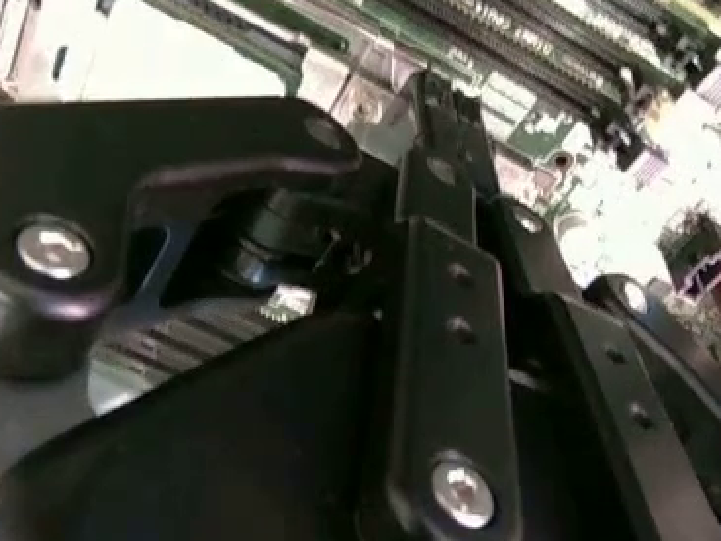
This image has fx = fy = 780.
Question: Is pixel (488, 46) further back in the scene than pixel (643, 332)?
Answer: Yes.

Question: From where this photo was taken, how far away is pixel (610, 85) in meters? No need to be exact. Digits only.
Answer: 0.16

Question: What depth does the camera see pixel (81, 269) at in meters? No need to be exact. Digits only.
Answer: 0.08

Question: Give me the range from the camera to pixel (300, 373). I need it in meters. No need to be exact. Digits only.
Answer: 0.08

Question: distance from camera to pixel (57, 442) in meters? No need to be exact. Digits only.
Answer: 0.07

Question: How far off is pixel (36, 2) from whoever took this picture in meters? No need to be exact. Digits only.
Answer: 0.16

